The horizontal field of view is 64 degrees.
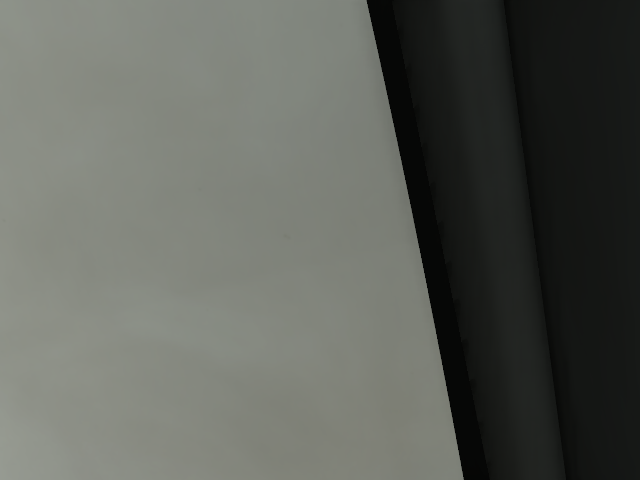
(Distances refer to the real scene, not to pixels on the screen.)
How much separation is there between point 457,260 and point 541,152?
0.176m

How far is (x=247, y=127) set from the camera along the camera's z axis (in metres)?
0.557

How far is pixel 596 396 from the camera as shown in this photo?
1.405 ft

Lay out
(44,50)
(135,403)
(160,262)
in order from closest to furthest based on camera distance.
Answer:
(44,50)
(160,262)
(135,403)

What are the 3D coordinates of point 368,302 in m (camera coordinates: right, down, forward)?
(0.060, 0.077, 0.626)

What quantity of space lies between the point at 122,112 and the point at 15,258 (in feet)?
0.875

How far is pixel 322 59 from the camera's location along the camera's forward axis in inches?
20.36

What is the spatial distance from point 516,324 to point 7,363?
717 mm

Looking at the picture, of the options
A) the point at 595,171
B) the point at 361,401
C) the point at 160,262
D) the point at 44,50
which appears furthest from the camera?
the point at 361,401

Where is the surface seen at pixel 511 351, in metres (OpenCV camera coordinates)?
(0.237, 0.138, 0.627)

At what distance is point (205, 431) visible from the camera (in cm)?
75.2

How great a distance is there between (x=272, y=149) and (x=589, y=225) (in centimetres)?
33.3

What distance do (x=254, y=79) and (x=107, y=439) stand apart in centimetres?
60.1

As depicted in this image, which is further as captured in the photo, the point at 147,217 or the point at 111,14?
the point at 147,217

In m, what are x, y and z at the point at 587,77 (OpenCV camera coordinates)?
(0.155, -0.094, 0.294)

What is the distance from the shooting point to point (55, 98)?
22.55 inches

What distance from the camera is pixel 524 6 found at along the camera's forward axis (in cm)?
40.3

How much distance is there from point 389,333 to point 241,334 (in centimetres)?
19.4

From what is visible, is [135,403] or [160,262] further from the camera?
[135,403]

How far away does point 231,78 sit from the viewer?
537mm

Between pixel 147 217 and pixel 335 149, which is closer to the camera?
pixel 335 149

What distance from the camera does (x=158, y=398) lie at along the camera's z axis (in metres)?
0.738

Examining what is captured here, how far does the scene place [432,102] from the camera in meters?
0.520
